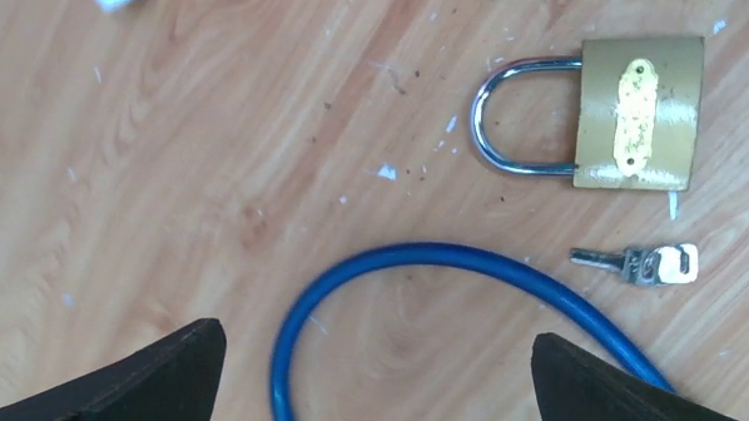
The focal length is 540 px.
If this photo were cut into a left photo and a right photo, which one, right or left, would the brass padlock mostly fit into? Right
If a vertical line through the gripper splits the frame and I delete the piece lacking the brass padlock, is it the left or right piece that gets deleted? Left
